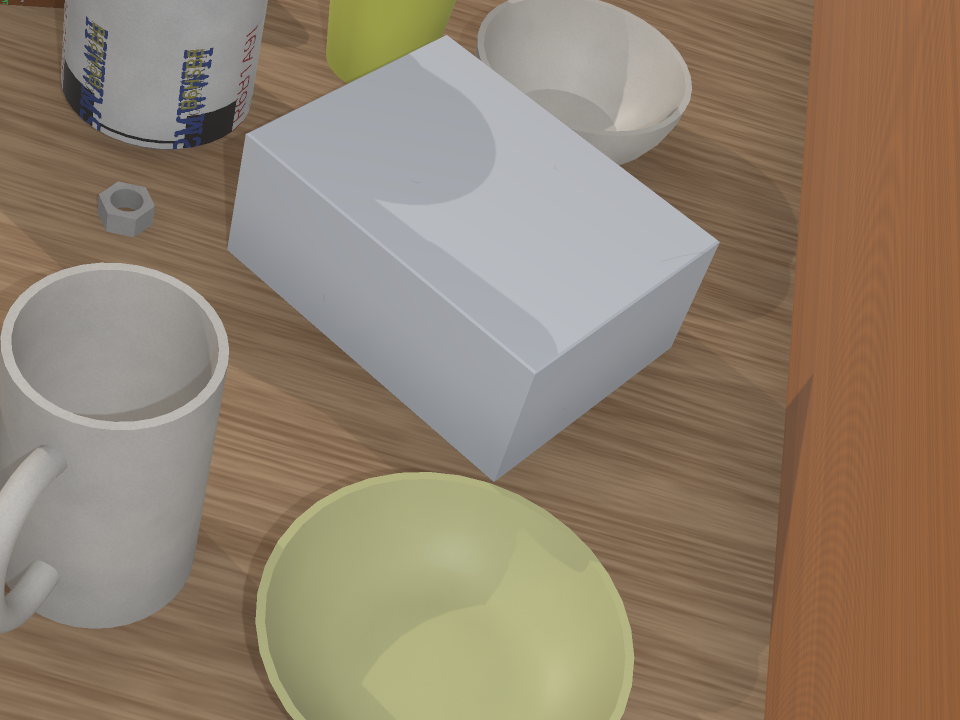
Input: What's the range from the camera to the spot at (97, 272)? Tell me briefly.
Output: The camera is 50 cm from the spot at (97, 272).
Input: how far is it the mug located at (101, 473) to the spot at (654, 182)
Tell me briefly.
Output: Around 35 cm, point to point.
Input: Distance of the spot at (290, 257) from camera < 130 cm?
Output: Yes
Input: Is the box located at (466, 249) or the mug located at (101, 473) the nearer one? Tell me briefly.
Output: Pretty sure it's the mug.
